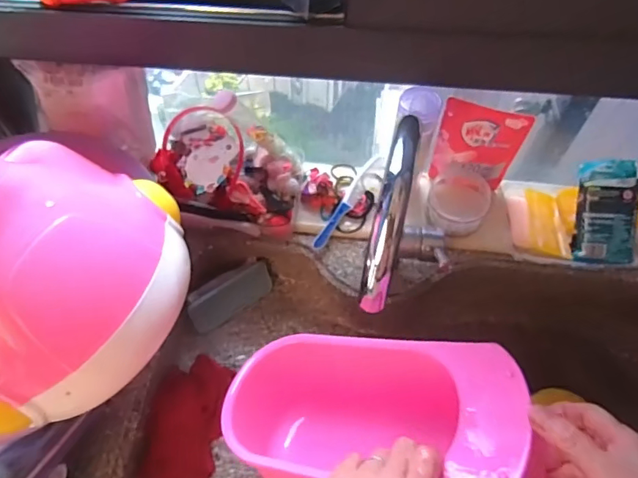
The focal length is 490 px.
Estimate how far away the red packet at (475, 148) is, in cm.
70.1
